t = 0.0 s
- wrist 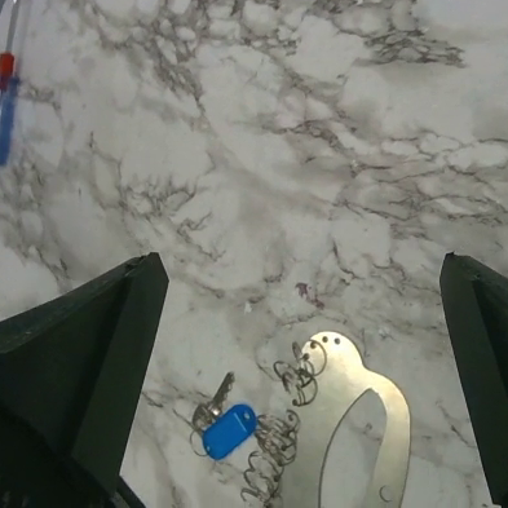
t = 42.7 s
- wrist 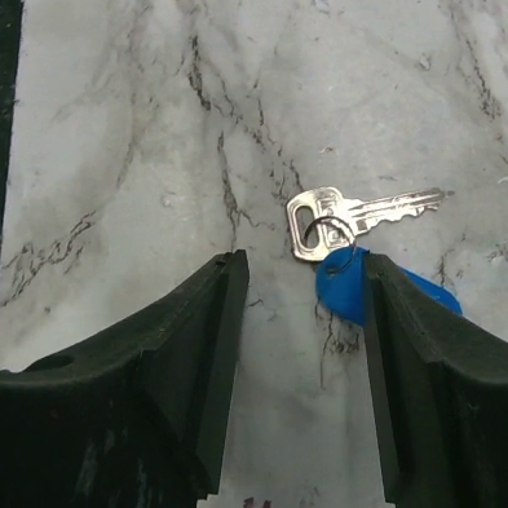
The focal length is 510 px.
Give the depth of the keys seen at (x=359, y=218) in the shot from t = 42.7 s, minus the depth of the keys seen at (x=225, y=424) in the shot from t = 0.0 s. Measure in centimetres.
-17 centimeters
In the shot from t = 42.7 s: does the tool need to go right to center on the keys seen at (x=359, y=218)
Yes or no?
Yes
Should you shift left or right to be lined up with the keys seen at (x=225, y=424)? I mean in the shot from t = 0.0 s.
Left
